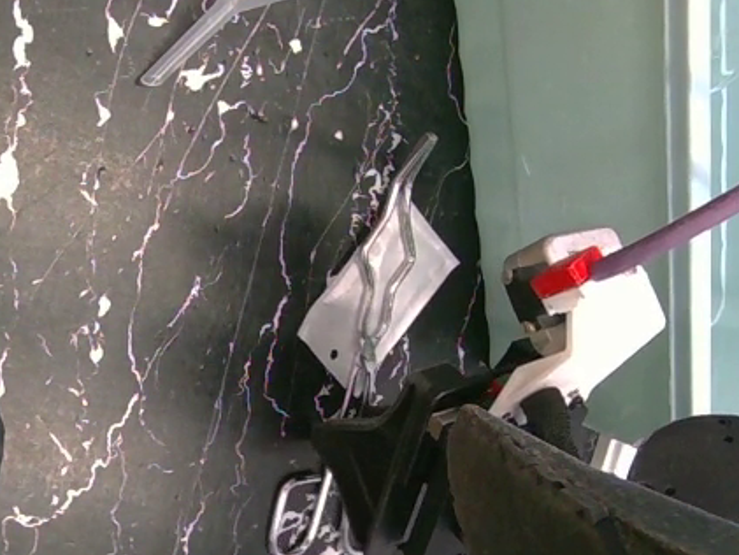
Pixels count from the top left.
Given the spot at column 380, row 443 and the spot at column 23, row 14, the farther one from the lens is the spot at column 380, row 443.
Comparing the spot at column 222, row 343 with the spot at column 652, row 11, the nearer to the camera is the spot at column 652, row 11.
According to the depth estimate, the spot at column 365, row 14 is 39.1 cm from the camera.
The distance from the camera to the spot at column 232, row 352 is 36.8 cm.
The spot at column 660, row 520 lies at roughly 9.3 cm from the camera.
